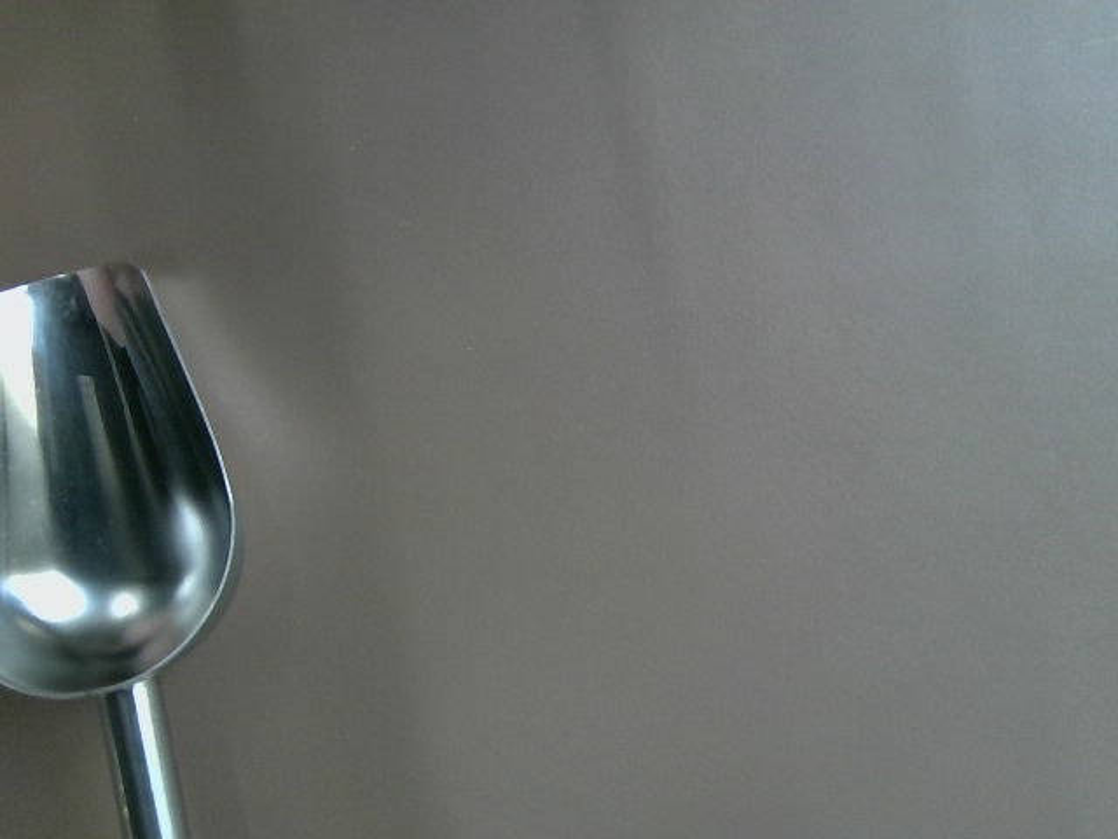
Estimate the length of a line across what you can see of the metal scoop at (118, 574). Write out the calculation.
True size: about 17.6 cm
Endpoints: (118, 266), (118, 790)
Apparent size = 790 - 266 = 524 px
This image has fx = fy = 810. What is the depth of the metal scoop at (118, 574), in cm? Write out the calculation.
Depth = focal length * true size / apparent size = 810 * 17.6 / 524 = 27.2 cm
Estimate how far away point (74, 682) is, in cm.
25.8
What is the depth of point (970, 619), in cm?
31.5
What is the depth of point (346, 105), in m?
0.30
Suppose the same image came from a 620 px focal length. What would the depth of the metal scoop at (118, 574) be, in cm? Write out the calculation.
Depth = focal length * true size / apparent size = 620 * 17.6 / 524 = 20.8 cm
